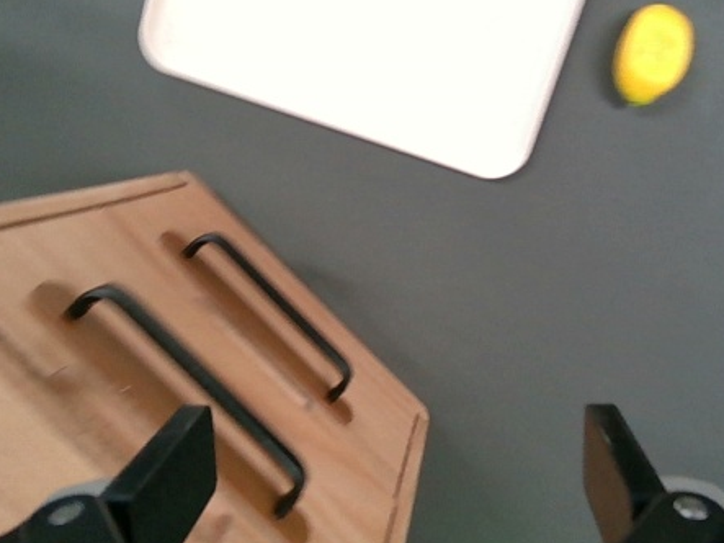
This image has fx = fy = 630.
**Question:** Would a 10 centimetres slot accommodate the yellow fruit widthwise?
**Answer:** Yes

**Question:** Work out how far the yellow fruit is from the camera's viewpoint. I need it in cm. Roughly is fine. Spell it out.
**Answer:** Fifty-two centimetres

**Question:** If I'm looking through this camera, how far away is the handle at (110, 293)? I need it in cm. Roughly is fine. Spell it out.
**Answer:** Thirty-four centimetres

